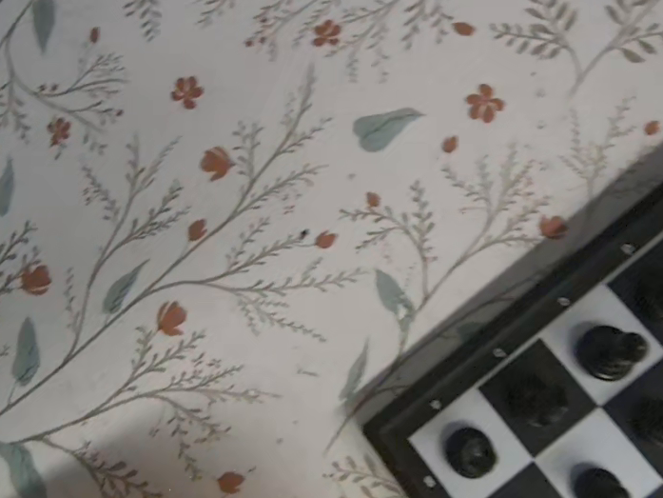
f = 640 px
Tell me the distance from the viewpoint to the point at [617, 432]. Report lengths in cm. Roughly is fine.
26 cm
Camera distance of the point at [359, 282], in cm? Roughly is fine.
30 cm
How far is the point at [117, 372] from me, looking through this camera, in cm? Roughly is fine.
29 cm
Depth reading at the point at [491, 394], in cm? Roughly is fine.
27 cm
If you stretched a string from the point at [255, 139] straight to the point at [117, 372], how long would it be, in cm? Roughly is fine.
12 cm
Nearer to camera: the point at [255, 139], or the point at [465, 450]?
the point at [465, 450]
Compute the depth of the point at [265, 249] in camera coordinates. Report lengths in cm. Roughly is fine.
30 cm
